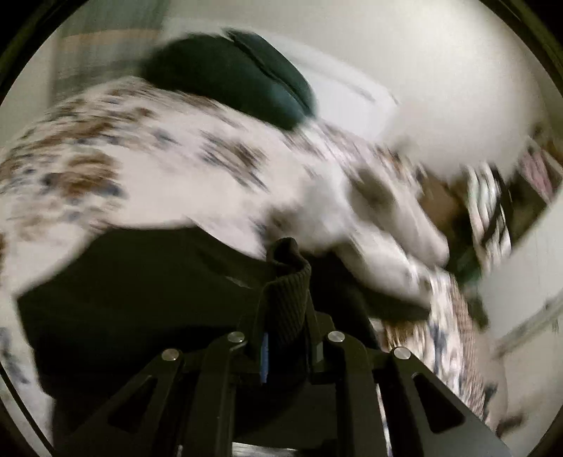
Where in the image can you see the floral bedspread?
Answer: 148,169
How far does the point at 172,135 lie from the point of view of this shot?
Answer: 46.1 cm
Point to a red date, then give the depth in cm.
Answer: There isn't a red date in this view.
